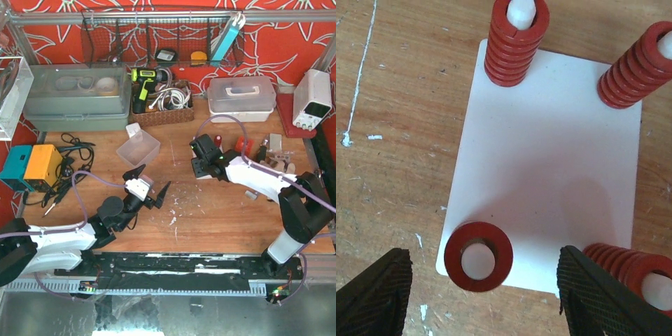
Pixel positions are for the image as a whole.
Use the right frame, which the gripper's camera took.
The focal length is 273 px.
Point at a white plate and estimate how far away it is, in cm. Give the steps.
Location: (555, 154)
Endpoints: (526, 288), (572, 56)
Size in pixels = √((572 − 526)² + (288 − 56)²) = 237 px
Actual size ≈ 15.9 cm
Depth = focal length × actual size / size in pixels = 273 × 15.9 / 237 = 18.3 cm
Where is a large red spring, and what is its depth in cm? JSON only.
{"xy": [478, 256], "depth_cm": 11.3}
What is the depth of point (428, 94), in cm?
19.6
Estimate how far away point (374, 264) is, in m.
0.078
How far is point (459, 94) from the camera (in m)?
0.198
